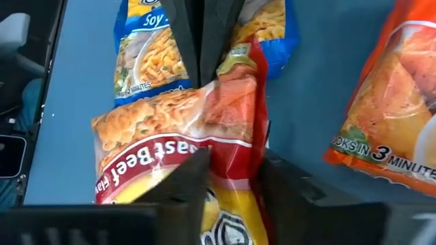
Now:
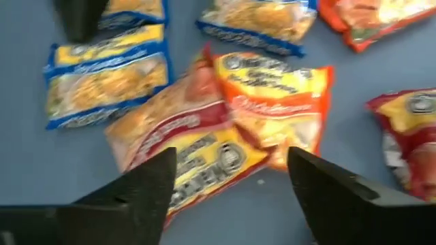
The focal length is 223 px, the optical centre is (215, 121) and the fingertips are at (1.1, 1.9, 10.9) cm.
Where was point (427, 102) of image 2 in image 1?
out of view
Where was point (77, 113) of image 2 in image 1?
[147, 90]
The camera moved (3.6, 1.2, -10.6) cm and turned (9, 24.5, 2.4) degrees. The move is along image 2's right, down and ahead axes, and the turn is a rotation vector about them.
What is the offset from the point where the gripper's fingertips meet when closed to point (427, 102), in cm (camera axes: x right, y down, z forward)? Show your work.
In image 1: out of view, so can't triangulate
Depth by eye ≈ 19.6 cm
Right of the camera ≈ 18.9 cm
Down from the camera ≈ -1.7 cm
Offset = (right, down, depth) - fingertips = (18.9, -1.7, 19.6) - (1.1, 1.9, 10.9) = (17.8, -3.6, 8.7) cm
Between the fingers? no
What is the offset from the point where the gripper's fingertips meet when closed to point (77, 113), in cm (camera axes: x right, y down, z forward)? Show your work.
In image 1: (147, 90)
Lens distortion: small
With the camera's turn undone = (147, 90) rotated by (-9, -24.5, -2.4) degrees = (18, 128)
Parallax in x = 18 - 77 = -59 px
Pixels from centre = 18 - 215 = -197 px
Depth = (focal length × move right - pixels from centre × move ahead) / parallax = (223 × 3.6 - (-197) × (-10.6)) / (-59) = (802.8 - 2088.2) / (-59) = -1285.4 / (-59) = 21.8 cm
Right of the camera ≈ -13.6 cm
Down from the camera ≈ -0.7 cm
Offset = (right, down, depth) - fingertips = (-13.6, -0.7, 21.8) - (1.1, 1.9, 10.9) = (-14.7, -2.6, 10.9) cm
Between the fingers? no
